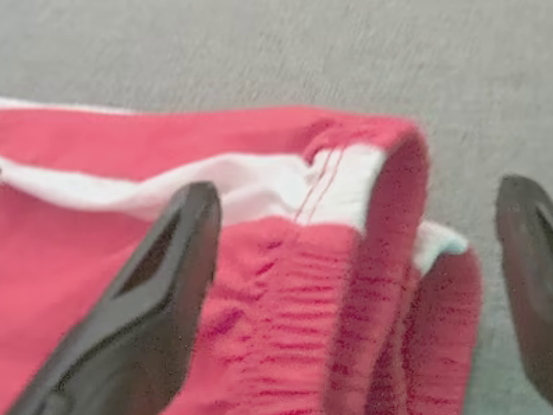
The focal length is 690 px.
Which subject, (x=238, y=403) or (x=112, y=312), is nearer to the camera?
(x=112, y=312)

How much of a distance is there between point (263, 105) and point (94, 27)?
11.3 centimetres

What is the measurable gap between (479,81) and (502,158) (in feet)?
0.14

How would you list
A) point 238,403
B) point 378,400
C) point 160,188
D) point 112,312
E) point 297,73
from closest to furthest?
1. point 112,312
2. point 238,403
3. point 378,400
4. point 160,188
5. point 297,73

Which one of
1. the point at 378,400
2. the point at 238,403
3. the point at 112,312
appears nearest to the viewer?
the point at 112,312

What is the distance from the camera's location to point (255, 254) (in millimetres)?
148

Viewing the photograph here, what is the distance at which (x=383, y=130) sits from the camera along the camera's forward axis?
15.5 cm

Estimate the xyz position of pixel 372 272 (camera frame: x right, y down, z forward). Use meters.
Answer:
(0.021, 0.014, 0.146)

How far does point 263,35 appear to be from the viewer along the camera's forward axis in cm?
29.2

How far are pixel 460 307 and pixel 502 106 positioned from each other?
3.59 inches

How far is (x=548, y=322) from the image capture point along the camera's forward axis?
8.1cm

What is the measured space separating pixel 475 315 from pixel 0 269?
13.8 cm

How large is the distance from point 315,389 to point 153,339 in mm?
49

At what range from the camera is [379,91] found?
252mm

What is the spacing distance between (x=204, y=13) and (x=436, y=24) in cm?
10.8

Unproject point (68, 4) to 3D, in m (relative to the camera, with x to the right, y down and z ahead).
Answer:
(-0.103, -0.101, 0.346)

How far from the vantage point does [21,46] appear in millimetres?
325

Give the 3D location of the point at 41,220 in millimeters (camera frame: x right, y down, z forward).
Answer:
(-71, 4, 219)

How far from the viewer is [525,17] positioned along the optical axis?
10.59 inches

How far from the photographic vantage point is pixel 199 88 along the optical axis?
0.27m

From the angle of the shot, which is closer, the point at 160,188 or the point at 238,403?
the point at 238,403

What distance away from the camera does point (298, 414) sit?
12.4cm

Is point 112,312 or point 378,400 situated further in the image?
point 378,400
